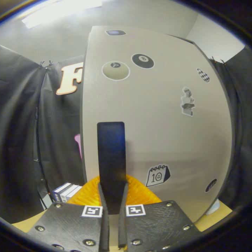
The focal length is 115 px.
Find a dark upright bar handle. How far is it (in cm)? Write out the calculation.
Pixel: (111, 157)
Endpoints: (99, 168), (126, 167)
Span in pixels = √((126 - 99)² + (168 - 167)²) = 27 px
Actual span ≈ 2.7 cm
Distance = focal length × actual span / span in pixels = 115 × 2.7 / 27 = 11.5 cm
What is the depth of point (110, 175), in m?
0.111
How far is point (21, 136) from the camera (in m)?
0.424
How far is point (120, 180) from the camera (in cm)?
11.1
